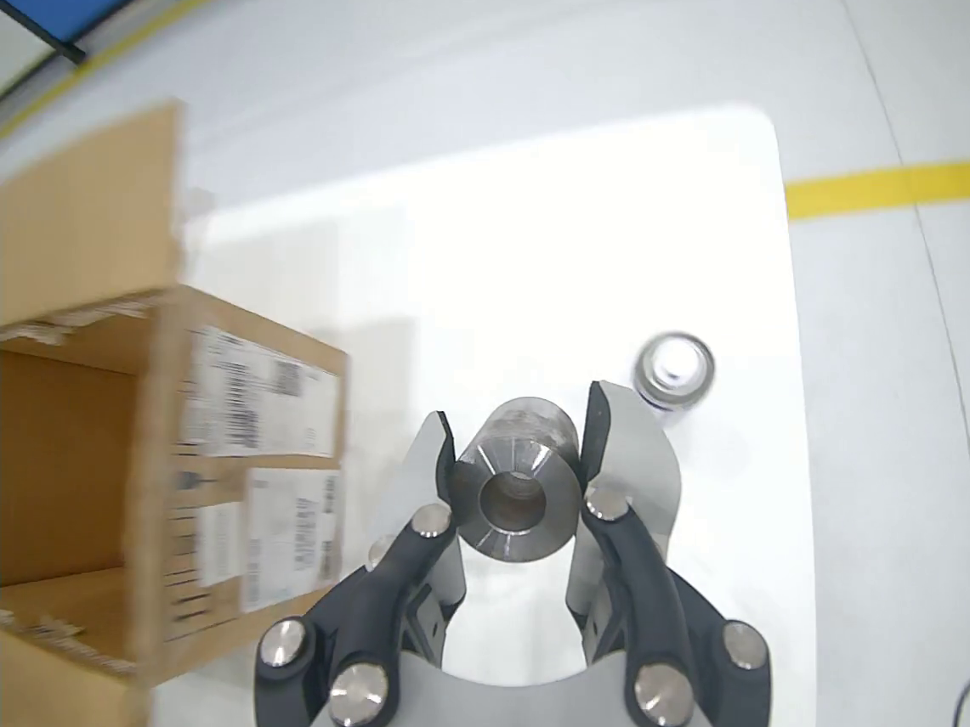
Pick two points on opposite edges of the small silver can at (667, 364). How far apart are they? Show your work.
Real span ≈ 4.1 cm
Edge pixels: (647, 343), (700, 400)
Span in pixels = √((700 - 647)² + (400 - 343)²) = 78 px
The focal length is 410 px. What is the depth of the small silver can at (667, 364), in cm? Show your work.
Depth = focal length · real span / span in pixels = 410 · 4.1 / 78 = 21.6 cm
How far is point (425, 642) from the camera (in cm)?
7.7
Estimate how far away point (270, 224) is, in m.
0.443
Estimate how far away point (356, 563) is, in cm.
35.2
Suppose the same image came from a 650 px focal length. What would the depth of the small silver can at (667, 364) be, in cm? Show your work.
Depth = focal length · real span / span in pixels = 650 · 4.1 / 78 = 34.2 cm
